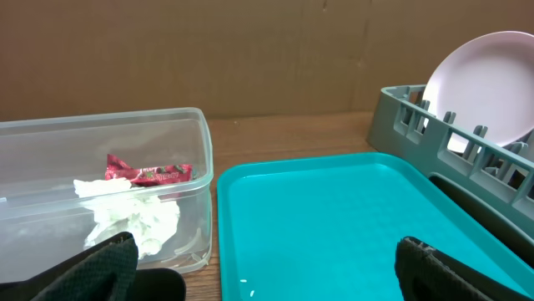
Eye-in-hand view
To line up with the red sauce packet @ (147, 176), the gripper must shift left.
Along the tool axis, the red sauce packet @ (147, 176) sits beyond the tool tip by 221 mm.
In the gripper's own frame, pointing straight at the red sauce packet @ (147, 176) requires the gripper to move down.
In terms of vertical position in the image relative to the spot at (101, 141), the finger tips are further down.
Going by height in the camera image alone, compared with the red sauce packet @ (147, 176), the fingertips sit lower.
